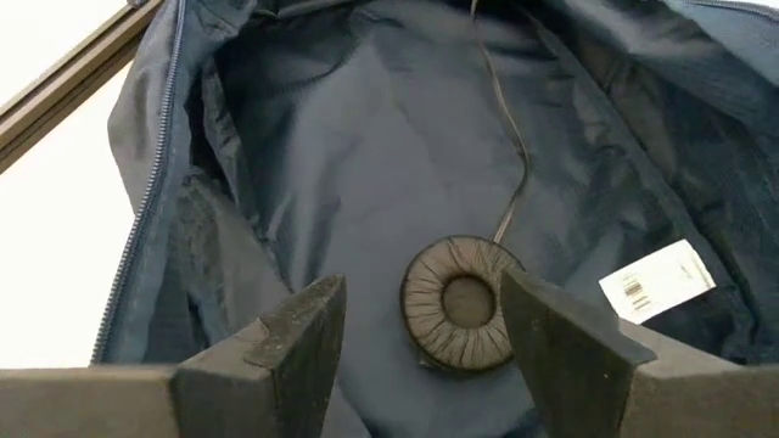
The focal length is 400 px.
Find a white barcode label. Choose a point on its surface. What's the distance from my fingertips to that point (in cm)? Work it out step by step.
Where the fingertips would meet: at (428, 291), depth ≈ 11.0 cm
White barcode label: at (657, 280), depth ≈ 23.3 cm
Ahead = object depth - fingertip depth = 23.3 - 11.0 = 12.3 cm
Right of the fingertips ≈ 14.8 cm
Down from the fingertips ≈ 1.6 cm
Total distance = √(ahead² + right² + down²) = √(12.3² + 14.8² + 1.6²) = 19.3 cm
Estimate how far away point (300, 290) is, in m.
0.23
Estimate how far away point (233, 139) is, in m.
0.27
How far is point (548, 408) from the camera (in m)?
0.08
